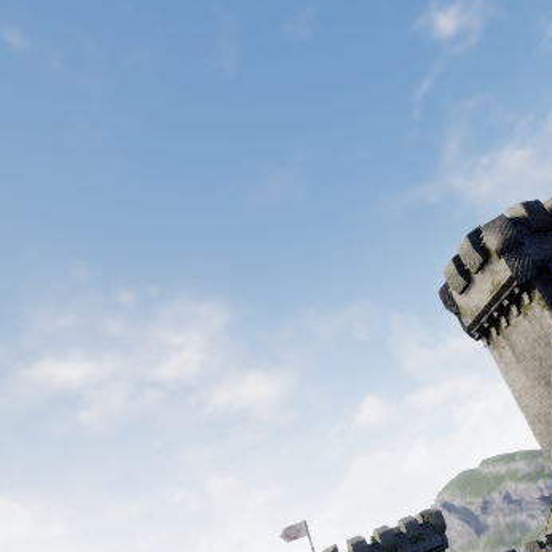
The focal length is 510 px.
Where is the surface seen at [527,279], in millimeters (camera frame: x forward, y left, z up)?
(23783, -12630, -223)

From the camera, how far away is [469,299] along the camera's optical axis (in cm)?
2821

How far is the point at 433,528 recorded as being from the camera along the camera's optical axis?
4291 cm

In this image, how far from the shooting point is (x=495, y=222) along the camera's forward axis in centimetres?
2509

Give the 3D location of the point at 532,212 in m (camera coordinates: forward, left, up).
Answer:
(25.19, -13.57, 3.29)

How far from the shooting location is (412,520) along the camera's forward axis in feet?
140

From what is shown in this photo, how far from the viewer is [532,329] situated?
2428cm

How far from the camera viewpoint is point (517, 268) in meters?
24.0

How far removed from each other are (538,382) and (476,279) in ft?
21.2

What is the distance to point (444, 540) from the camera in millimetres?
42285

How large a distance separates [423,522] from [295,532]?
13.8 metres

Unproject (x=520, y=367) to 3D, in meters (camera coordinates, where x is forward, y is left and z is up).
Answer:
(25.51, -13.29, -4.98)

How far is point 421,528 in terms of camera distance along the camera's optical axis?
42.8m

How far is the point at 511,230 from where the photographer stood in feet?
80.2
